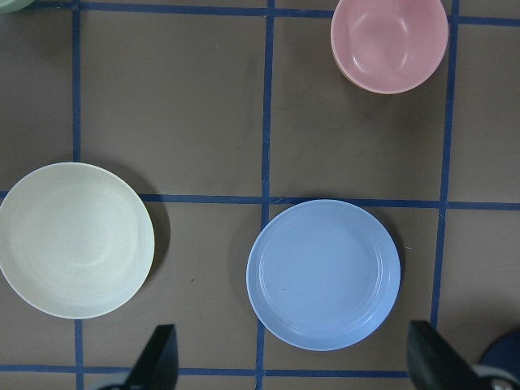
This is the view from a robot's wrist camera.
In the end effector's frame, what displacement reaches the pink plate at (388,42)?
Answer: right by 14.8 centimeters / up by 21.4 centimeters / forward by 34.3 centimeters
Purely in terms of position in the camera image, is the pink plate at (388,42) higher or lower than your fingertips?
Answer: higher
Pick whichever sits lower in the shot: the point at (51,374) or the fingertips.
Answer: the point at (51,374)
